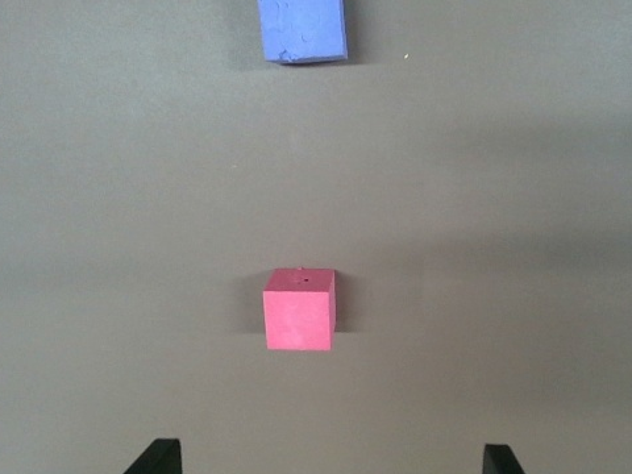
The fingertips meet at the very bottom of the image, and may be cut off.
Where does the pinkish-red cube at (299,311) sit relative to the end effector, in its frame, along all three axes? Left by 4.9 cm, up by 0.7 cm, forward by 30.0 cm.
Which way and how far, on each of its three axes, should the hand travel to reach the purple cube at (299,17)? Left by 3.9 cm, up by 23.7 cm, forward by 23.5 cm.
